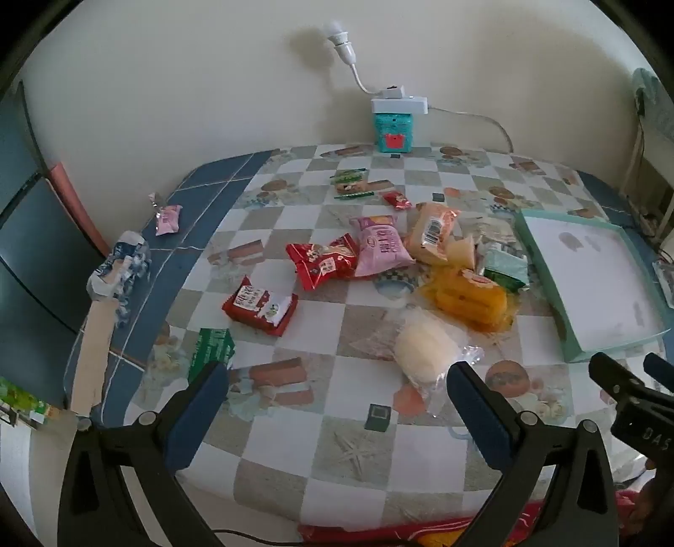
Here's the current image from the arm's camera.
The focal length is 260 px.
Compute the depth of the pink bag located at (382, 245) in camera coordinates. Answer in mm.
Approx. 280 mm.
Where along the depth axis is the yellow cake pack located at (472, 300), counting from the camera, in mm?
Approx. 224 mm.
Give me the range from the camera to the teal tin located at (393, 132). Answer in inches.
Approx. 17.8 in.
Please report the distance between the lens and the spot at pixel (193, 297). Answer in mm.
Approx. 326 mm.
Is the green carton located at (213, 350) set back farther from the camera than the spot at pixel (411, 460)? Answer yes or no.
Yes.
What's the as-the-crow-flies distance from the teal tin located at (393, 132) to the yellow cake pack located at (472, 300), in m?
Approx. 0.404 m.
